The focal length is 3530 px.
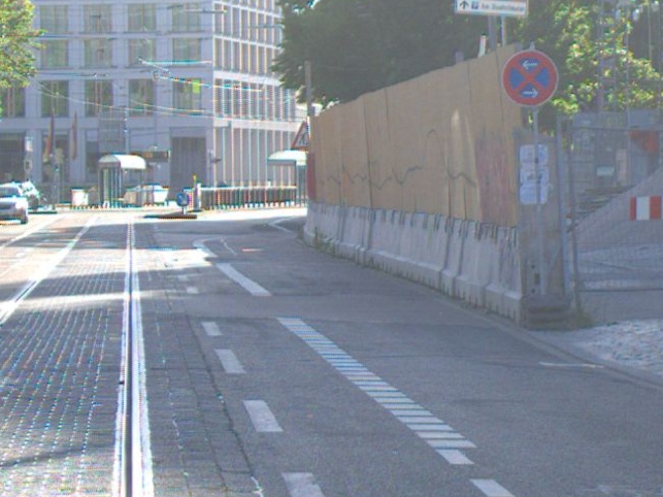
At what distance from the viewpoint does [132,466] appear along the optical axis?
1765cm

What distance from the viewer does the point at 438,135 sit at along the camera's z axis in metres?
55.3

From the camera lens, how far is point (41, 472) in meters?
17.5

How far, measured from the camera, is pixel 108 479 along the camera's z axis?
17.1 meters

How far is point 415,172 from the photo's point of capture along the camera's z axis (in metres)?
60.9

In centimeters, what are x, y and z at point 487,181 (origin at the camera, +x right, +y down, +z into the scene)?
(211, -90, 4789)

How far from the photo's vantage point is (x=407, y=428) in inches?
797

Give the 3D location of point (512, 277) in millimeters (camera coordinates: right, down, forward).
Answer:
(2157, 353, 42103)

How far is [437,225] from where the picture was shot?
181 ft

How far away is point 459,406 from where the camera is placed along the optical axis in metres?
22.3

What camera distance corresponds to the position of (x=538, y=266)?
1581 inches
